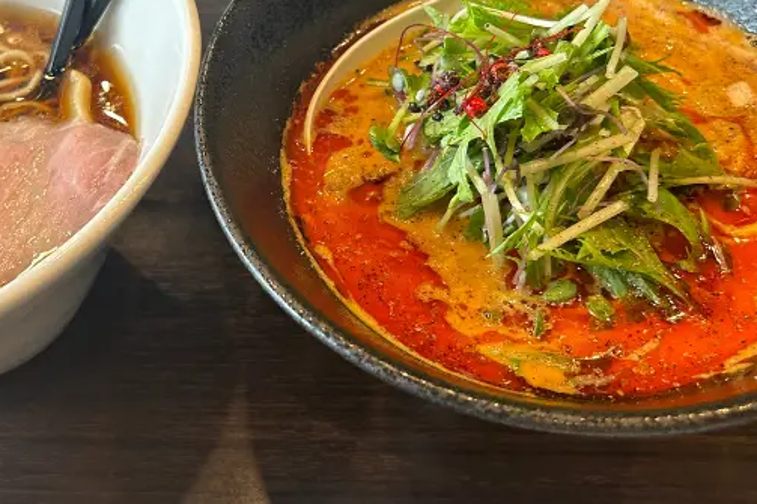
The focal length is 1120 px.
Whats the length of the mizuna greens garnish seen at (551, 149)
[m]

0.103

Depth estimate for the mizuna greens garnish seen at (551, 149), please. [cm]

28.9

